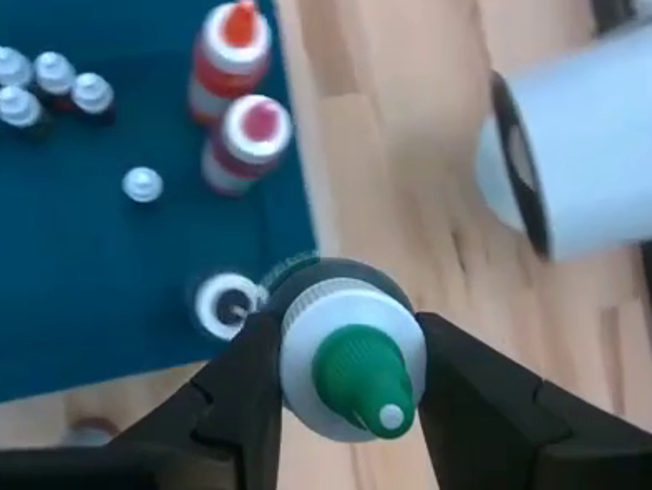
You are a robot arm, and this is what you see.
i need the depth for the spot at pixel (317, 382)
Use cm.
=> 9.4 centimetres.
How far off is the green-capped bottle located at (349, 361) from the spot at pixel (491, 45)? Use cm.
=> 36.0 centimetres.
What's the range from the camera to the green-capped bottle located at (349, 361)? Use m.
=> 0.089 metres.
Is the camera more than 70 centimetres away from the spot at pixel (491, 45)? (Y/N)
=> N.
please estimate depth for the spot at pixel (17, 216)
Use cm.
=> 29.2 centimetres.
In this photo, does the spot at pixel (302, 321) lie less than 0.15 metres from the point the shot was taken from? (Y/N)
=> Y.
